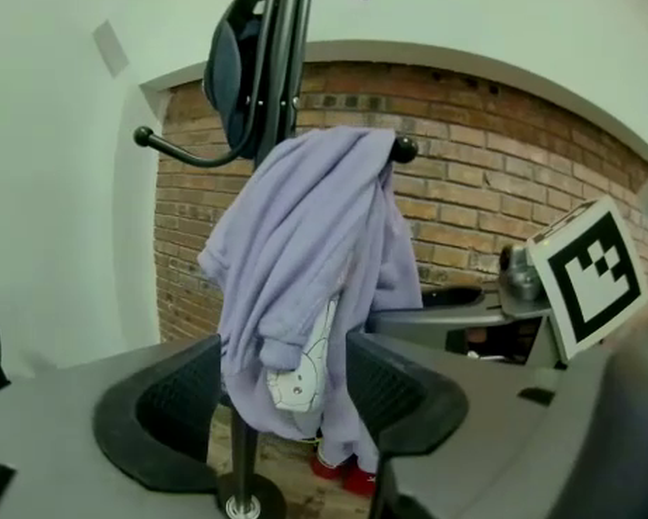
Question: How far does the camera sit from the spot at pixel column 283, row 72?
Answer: roughly 0.17 metres

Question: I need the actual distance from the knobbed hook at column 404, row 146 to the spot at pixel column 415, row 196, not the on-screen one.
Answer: roughly 0.48 metres

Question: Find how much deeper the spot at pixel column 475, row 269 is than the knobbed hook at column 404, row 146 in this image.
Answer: roughly 0.44 metres

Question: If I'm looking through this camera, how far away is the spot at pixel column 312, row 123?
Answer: roughly 0.56 metres

